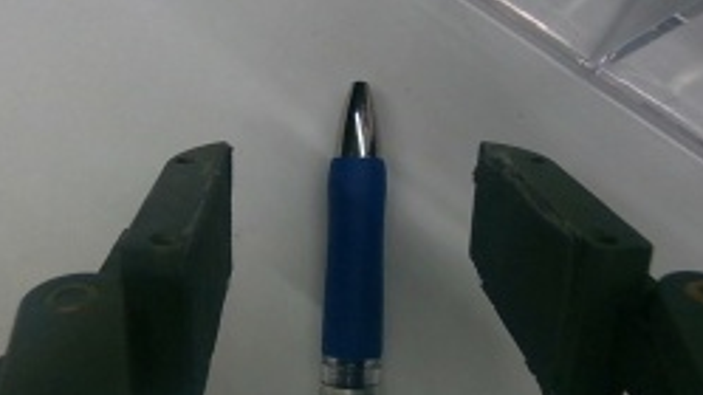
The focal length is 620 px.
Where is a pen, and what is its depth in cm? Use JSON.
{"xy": [351, 342], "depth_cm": 11.6}
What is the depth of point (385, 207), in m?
0.130
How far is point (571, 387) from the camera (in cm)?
7.1
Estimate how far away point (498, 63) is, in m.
0.133
